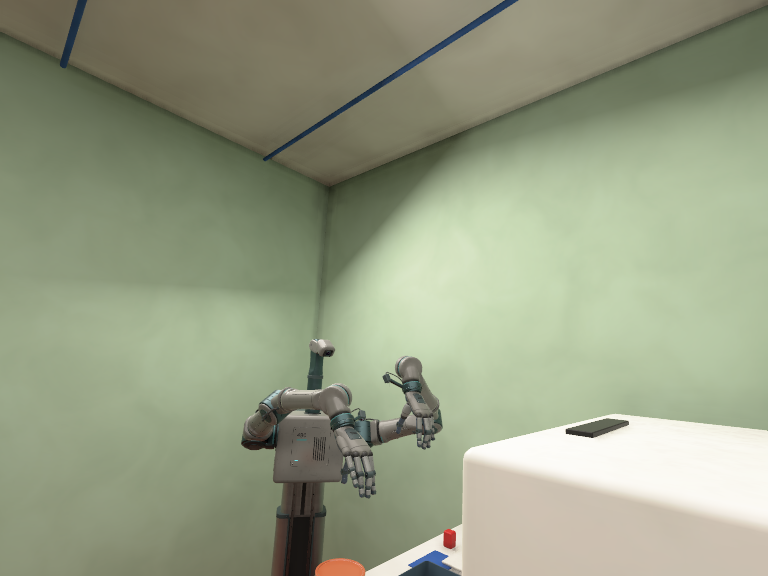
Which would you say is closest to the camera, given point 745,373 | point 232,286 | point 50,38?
point 745,373

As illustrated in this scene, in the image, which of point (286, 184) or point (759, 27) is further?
point (286, 184)

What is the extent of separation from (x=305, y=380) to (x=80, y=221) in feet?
5.012

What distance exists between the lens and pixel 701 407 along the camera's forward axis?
1.282 m

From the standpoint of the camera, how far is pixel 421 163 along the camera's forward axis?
233.7cm

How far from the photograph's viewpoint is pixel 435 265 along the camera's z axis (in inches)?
83.84

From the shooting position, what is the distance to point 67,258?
1.738 m

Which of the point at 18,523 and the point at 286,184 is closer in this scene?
the point at 18,523

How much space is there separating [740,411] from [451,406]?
1069 mm

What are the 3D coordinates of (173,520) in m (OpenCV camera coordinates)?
(-1.066, 1.178, 1.954)

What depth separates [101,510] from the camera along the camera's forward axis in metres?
1.744

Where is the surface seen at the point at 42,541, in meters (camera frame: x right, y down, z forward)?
(-1.409, 1.046, 1.592)

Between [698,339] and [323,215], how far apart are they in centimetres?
229.4

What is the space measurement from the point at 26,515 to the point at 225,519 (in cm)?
89.0

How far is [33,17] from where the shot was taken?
5.129 ft

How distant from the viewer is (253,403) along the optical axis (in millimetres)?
2329

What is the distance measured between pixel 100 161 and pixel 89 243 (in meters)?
0.408

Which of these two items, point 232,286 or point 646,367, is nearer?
point 646,367

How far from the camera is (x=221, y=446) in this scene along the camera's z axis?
2.165 metres

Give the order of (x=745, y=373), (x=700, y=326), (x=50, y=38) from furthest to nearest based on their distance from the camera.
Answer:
(x=50, y=38), (x=700, y=326), (x=745, y=373)

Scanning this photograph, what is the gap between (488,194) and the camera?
198.1 cm

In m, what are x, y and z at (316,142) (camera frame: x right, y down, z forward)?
(-0.412, -0.888, 2.354)

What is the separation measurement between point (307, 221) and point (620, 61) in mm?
1974
